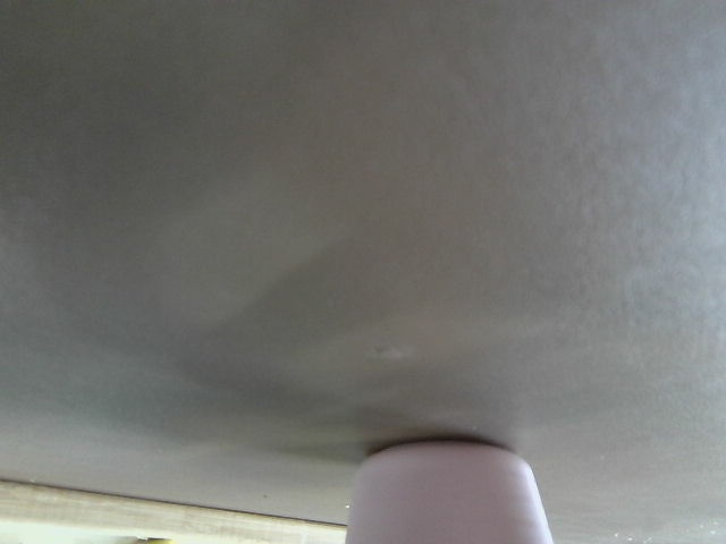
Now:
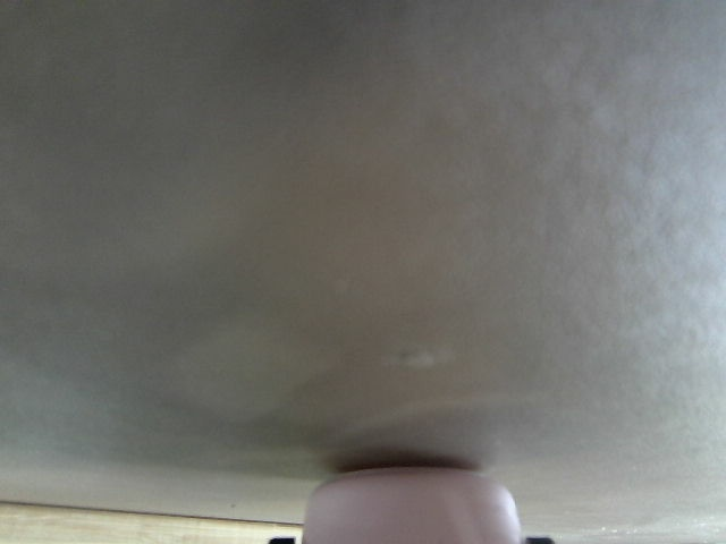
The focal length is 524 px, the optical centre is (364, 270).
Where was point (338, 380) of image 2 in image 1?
[338, 369]
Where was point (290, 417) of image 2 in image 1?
[307, 401]
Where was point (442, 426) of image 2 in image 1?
[424, 411]
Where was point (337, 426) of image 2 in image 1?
[343, 410]
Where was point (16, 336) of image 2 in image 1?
[126, 335]
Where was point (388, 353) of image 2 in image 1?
[368, 348]
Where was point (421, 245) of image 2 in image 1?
[372, 278]
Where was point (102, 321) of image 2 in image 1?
[182, 325]
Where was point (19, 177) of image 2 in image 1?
[153, 246]
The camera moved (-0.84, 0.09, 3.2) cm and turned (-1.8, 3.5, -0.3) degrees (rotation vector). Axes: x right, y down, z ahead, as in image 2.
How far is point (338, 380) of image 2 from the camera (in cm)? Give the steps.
Match in image 1: (338, 369)
Lens distortion: small
Corrected for the turn = (338, 369) rotated by (1.8, -3.5, 0.3) degrees = (306, 352)
Shift in x = 306 - 338 = -32 px
Pixels from centre = 306 - 364 = -58 px
Depth = (focal length * move right - pixels from centre * move ahead) / shift = (524 * (-0.84) - (-58) * 3.2) / (-32) = (-440.16 - (-185.6)) / (-32) = -254.56 / (-32) = 8.0 cm
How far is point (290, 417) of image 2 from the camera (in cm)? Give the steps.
Match in image 1: (307, 401)
Lens distortion: small
Corrected for the turn = (307, 401) rotated by (1.8, -3.5, 0.3) degrees = (274, 384)
Shift in y = 384 - 417 = -33 px
Pixels from centre = 384 - 270 = 114 px
Depth = (focal length * move down - pixels from centre * move ahead) / shift = (524 * 0.09 - 114 * 3.2) / (-33) = (47.16 - 364.8) / (-33) = -317.64 / (-33) = 9.6 cm
